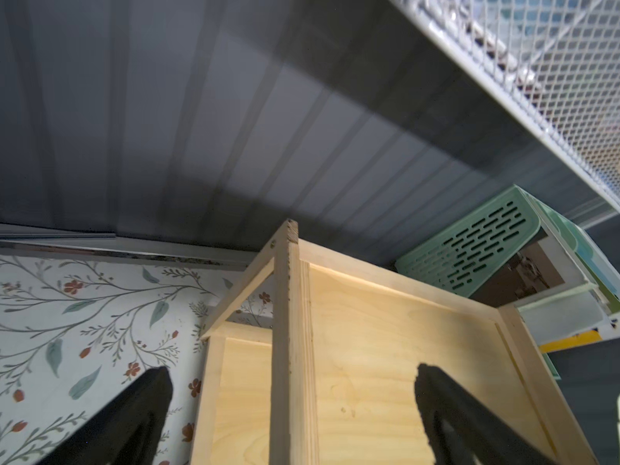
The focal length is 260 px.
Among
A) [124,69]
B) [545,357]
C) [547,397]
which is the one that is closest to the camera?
[124,69]

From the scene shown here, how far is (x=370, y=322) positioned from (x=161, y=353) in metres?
0.243

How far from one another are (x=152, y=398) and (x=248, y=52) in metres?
0.225

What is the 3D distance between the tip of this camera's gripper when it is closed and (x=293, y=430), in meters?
0.039

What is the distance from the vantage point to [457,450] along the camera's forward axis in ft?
0.269

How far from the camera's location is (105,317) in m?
0.274

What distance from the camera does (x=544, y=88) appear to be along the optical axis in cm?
14.4

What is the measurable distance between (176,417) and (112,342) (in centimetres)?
10.3

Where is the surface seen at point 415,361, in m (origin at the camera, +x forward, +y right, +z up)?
(0.213, 0.082, -0.095)

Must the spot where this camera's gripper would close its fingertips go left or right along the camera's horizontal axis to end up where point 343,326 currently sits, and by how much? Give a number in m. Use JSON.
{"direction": "right", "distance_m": 0.031}

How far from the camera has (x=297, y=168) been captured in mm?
327

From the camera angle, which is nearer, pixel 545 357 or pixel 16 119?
pixel 16 119

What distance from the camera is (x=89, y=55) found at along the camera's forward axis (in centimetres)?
17.9

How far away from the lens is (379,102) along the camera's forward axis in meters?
0.277

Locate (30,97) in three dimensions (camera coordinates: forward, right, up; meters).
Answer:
(0.189, -0.222, 0.101)

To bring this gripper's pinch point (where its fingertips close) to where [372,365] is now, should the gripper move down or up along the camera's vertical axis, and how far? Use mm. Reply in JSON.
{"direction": "down", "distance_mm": 36}

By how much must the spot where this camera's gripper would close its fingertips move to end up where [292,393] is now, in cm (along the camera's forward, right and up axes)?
(3.0, -0.1, -2.2)

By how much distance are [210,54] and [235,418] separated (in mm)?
336

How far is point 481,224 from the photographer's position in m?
0.507

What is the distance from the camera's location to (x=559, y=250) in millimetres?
417

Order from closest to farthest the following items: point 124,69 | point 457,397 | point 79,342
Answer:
1. point 457,397
2. point 124,69
3. point 79,342

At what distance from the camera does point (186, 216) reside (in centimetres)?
35.0

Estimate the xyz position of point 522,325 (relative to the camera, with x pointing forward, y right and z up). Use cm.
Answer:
(32.8, 24.7, -10.2)

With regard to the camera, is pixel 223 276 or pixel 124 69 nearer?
pixel 124 69

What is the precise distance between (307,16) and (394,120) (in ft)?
0.477

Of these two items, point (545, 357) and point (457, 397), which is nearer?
point (457, 397)

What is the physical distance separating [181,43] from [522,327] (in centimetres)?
44.0
